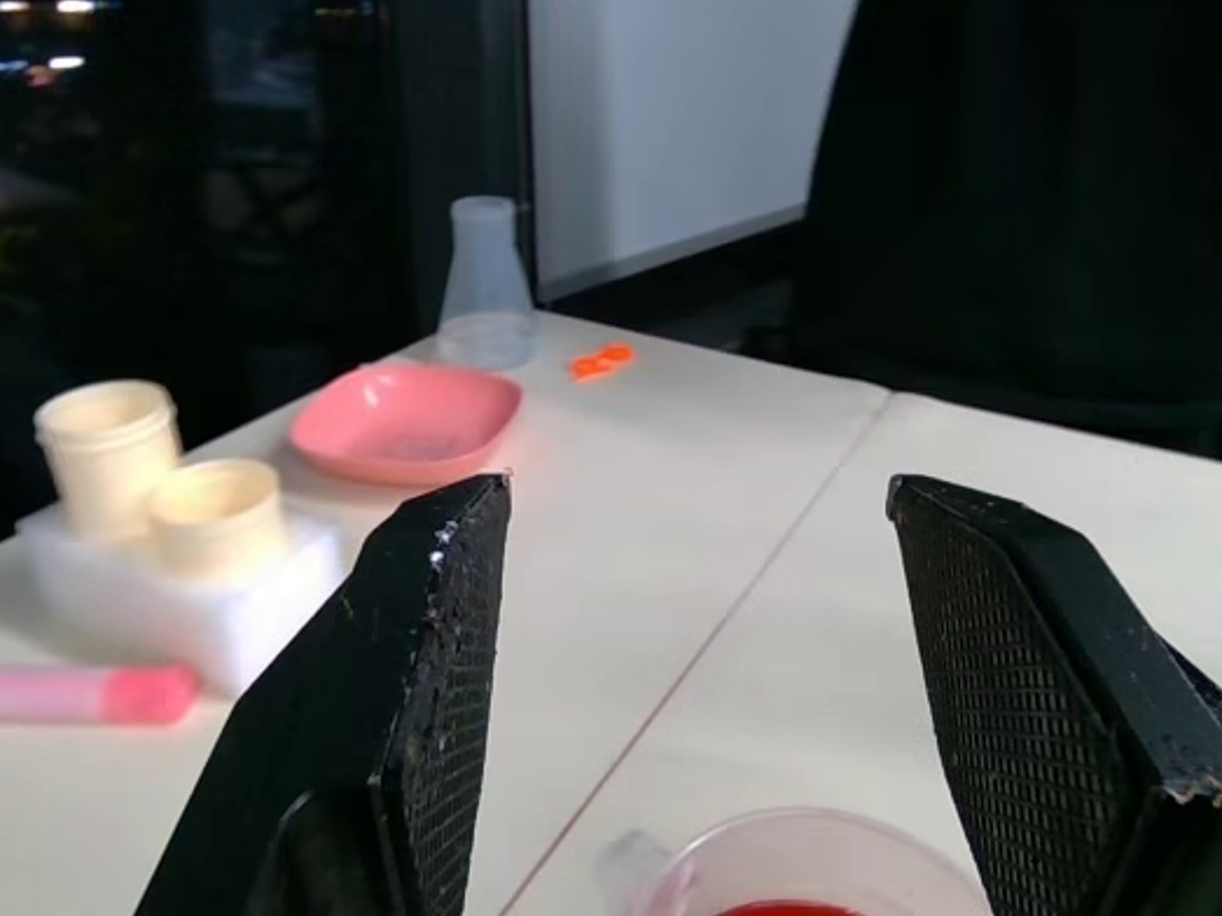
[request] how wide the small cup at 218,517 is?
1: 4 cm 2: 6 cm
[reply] 2
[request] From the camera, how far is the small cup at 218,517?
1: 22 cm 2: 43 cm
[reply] 2
